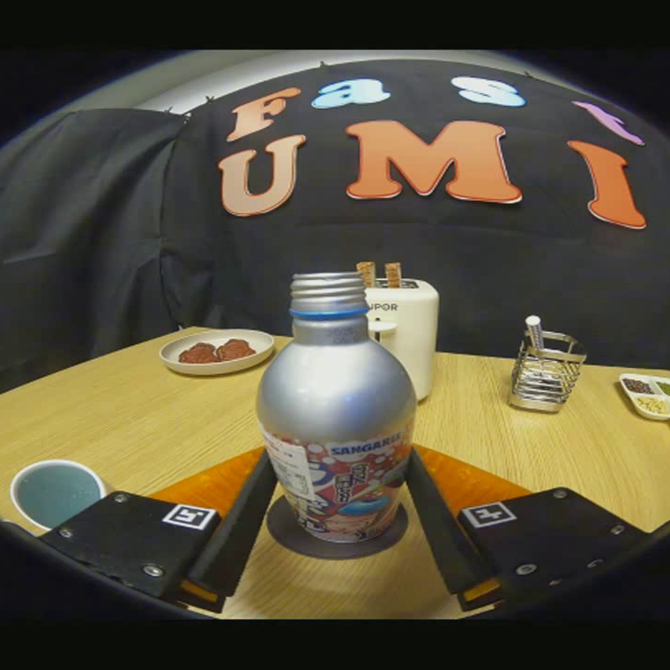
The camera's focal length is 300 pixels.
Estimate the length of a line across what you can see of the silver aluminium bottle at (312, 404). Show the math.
Physical span ≈ 6.0 cm
Edges: (258, 397), (413, 418)
Span in the image = √((413 − 258)² + (418 − 397)²) = 156 px
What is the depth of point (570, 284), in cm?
50.5
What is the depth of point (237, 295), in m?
0.910
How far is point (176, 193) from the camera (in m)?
0.779
